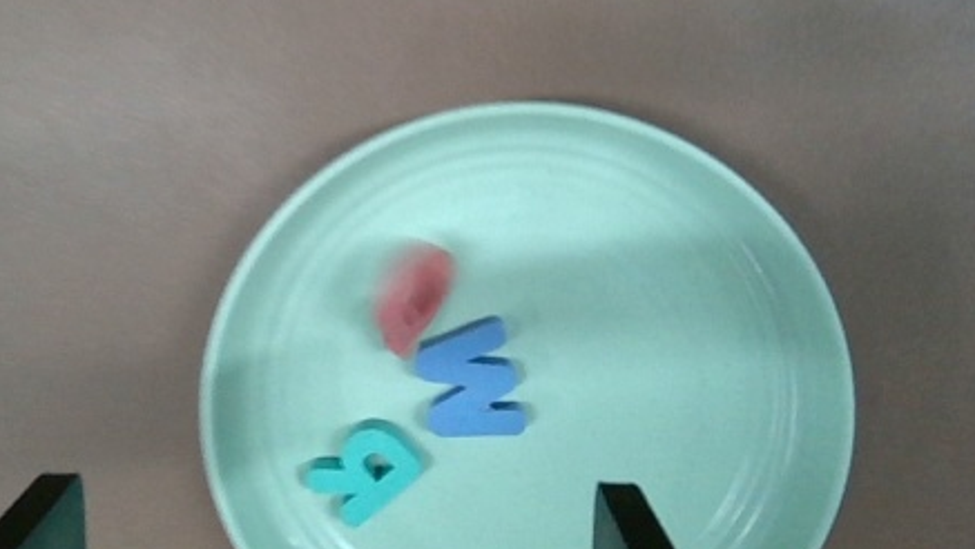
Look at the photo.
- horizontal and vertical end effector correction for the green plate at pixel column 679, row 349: right: 10.2 centimetres, up: 0.3 centimetres
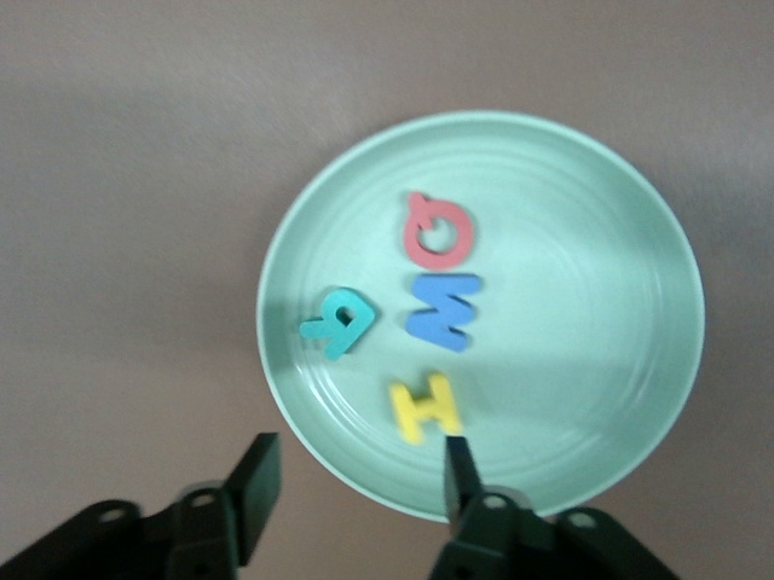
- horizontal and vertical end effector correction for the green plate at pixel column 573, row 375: right: 10.1 centimetres, up: 1.6 centimetres
